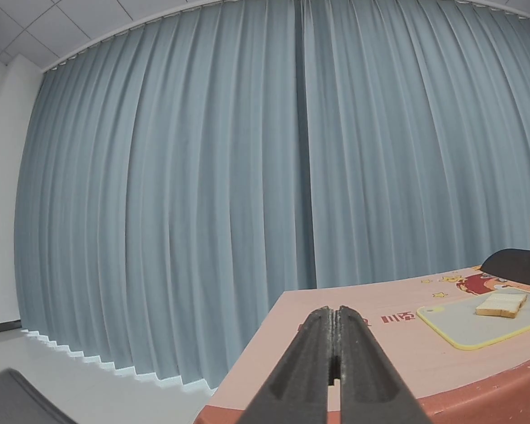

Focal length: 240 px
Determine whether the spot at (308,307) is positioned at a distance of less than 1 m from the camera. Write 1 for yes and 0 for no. 1
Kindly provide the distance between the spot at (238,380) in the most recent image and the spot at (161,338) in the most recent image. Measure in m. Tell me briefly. 1.43 m
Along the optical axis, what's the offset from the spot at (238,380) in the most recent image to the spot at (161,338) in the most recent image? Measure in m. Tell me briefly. By about 1.14 m.
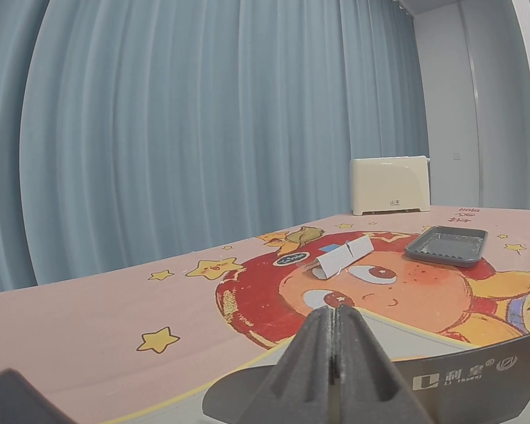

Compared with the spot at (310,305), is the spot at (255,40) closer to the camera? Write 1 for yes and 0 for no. 0
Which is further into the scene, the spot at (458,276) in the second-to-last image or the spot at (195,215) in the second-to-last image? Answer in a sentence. The spot at (195,215) in the second-to-last image is more distant.
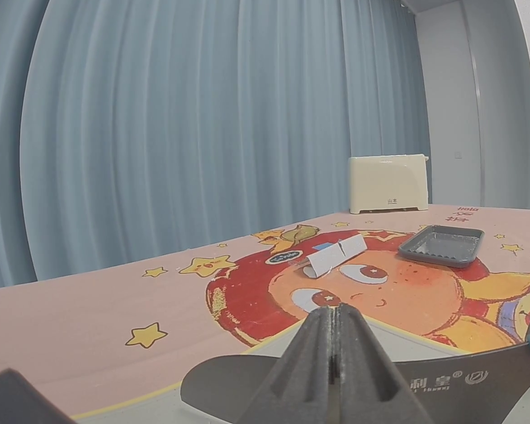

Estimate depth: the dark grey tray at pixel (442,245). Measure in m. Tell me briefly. The depth is 0.29 m.
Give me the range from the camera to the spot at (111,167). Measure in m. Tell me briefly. Roughly 0.79 m from the viewpoint.
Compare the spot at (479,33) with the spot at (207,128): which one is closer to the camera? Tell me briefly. Pretty sure it's the spot at (207,128).
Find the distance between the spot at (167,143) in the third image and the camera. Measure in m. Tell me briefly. 0.87 m or so.
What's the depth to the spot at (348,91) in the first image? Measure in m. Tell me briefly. Estimated at 1.28 m.
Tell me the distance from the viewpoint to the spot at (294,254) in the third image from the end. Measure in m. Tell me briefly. About 1.22 m.
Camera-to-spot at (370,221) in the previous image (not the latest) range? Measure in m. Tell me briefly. Close to 0.54 m.
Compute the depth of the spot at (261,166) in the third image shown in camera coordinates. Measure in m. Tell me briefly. Estimated at 1.12 m.
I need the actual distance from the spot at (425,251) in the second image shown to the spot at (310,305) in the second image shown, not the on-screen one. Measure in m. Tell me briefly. 0.20 m or so.
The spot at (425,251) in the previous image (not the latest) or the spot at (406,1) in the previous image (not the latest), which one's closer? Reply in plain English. Looks like the spot at (425,251) in the previous image (not the latest).
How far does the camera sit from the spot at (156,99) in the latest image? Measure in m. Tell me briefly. Its depth is about 0.81 m.
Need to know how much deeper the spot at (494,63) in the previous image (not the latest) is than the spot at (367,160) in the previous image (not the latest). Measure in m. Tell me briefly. It's 0.81 m deeper.
